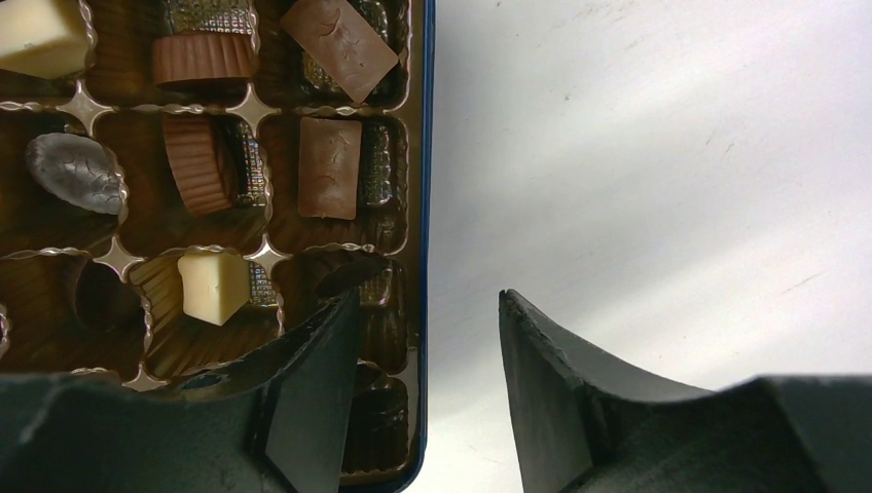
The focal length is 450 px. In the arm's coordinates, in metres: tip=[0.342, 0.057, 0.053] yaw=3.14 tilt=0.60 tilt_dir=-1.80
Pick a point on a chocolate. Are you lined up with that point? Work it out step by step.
Chocolate: pixel (328, 136)
Going straight down, the gripper lands at: (414, 253)
Gap right in the image: about -0.031 m
Gap up in the image: about 0.053 m
Image right, in the arm's axes = (cos(yaw), sin(yaw)) = (cos(3.14), sin(3.14)) = (-1.000, 0.002)
Image up, in the arm's axes = (-sin(yaw), cos(yaw)) = (-0.002, -1.000)
Move = gap right * image right + gap up * image up = -0.031 * (-1.000, 0.002) + 0.053 * (-0.002, -1.000) = (0.031, -0.053) m
Goal = tip + move = (0.342, 0.057) + (0.031, -0.053) = (0.373, 0.004) m
Distance to move = sqrt(0.031^2 + (-0.053)^2) = 0.061 m
Lined up (within 0.02 m)? 0.061 >= 0.02, so no
